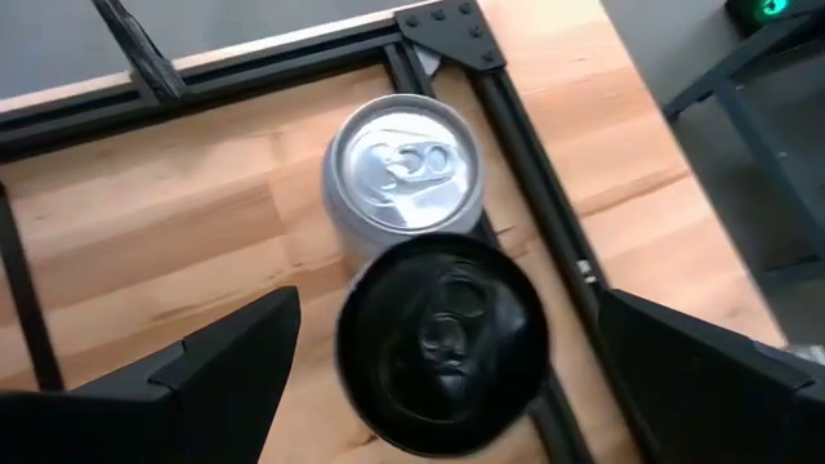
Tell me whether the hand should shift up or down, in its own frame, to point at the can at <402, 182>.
up
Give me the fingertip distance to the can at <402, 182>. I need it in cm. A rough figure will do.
5 cm
